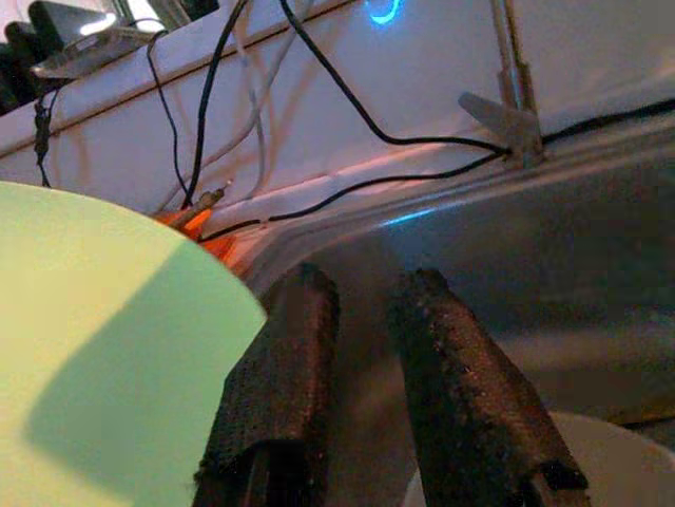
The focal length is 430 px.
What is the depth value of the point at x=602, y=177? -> In this image, the depth of the point at x=602, y=177 is roughly 35.1 centimetres.
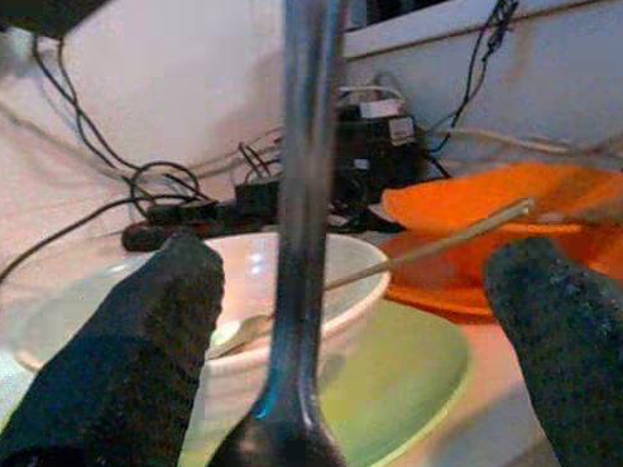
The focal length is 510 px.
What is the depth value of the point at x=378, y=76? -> In this image, the depth of the point at x=378, y=76 is roughly 76.2 centimetres.
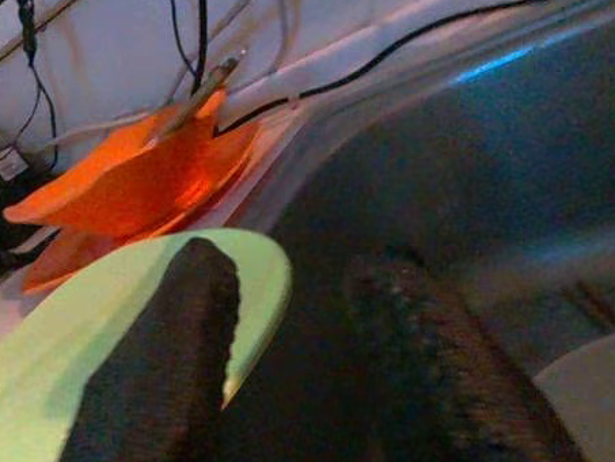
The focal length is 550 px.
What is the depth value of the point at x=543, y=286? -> In this image, the depth of the point at x=543, y=286 is roughly 40.7 centimetres.
